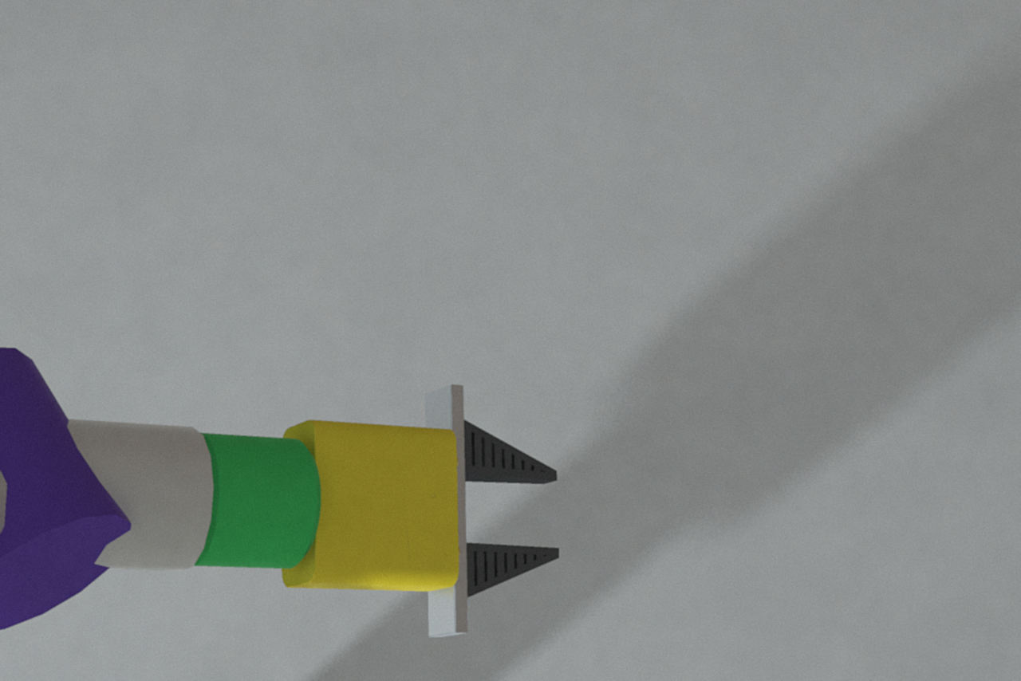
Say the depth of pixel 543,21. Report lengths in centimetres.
120.5 centimetres

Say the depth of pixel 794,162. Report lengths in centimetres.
117.0 centimetres

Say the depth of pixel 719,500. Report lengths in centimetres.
108.6 centimetres

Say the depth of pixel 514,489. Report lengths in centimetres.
108.6 centimetres

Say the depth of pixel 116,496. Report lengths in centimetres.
70.8 centimetres

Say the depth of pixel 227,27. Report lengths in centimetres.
120.0 centimetres

